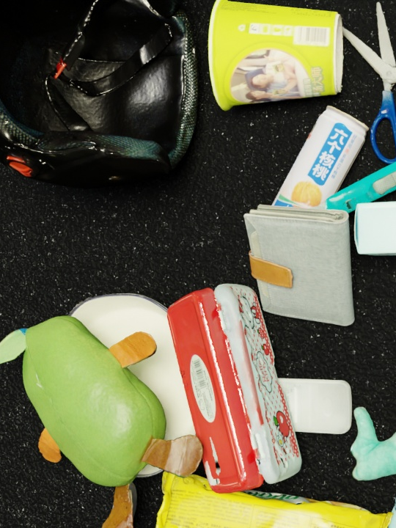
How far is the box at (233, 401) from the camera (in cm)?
68.3
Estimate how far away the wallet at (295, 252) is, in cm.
67.5
